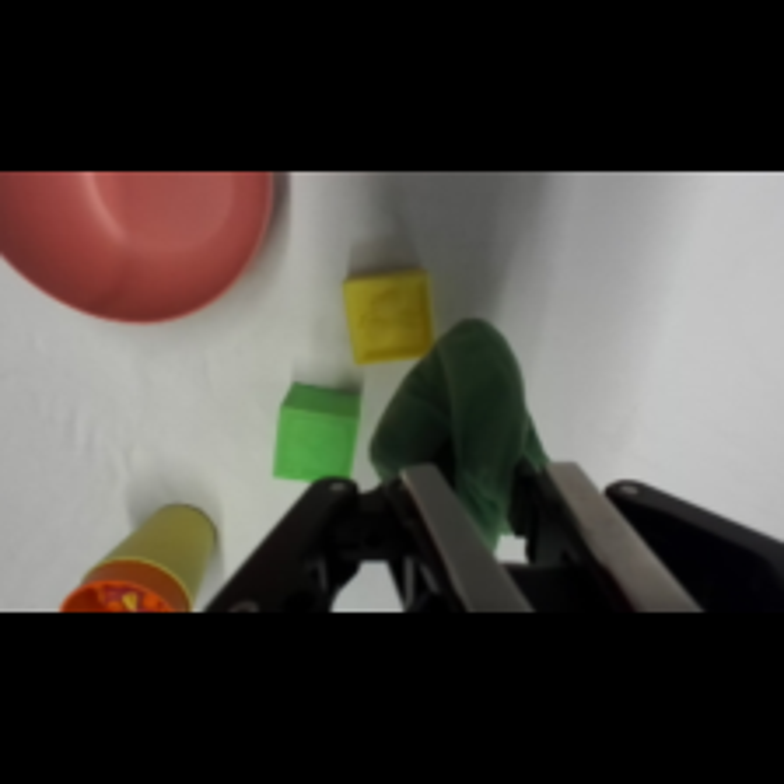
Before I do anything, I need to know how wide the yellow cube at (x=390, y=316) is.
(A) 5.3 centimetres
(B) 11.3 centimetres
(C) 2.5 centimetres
(A)

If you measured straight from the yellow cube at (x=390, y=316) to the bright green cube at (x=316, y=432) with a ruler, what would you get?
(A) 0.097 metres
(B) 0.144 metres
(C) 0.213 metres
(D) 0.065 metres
(A)

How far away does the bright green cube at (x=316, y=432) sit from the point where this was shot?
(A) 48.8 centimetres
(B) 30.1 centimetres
(B)

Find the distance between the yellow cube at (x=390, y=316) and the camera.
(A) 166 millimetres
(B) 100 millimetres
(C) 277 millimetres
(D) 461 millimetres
(C)

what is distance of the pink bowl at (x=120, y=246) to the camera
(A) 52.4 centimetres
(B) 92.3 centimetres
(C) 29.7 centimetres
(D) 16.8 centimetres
(C)

